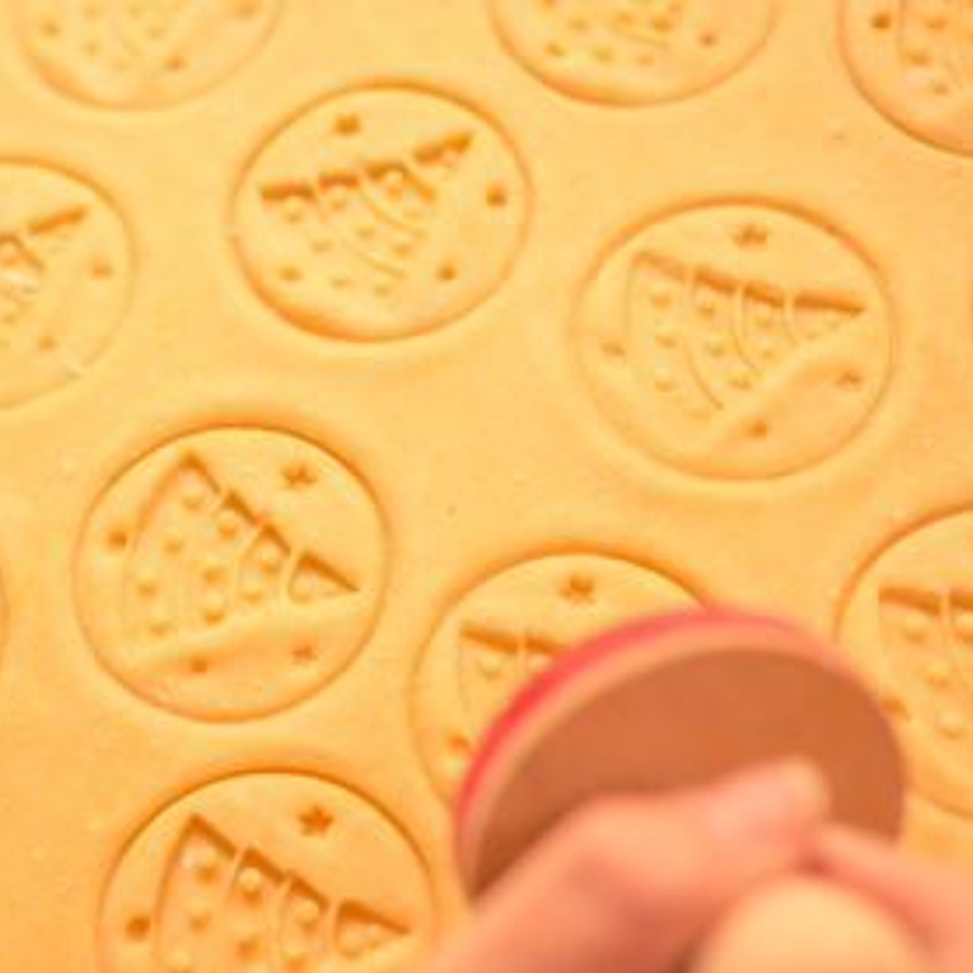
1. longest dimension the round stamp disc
6.2 centimeters
